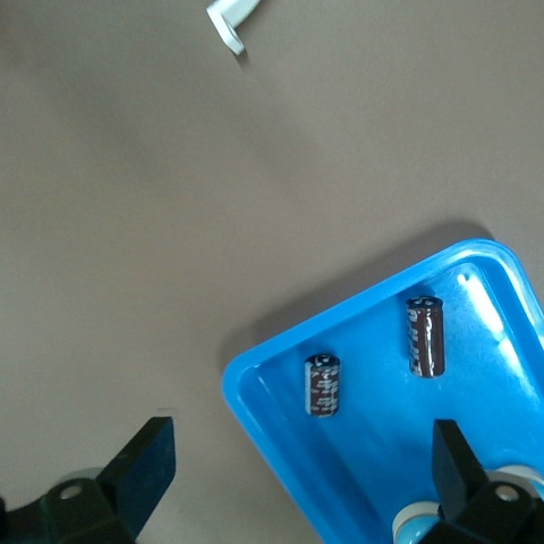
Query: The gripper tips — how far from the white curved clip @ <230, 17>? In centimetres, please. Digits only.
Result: 29.0
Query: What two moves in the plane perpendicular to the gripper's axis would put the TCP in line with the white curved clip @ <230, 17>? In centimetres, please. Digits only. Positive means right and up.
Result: -6.1, 23.2
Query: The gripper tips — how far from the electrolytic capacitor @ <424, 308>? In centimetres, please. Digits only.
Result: 19.7
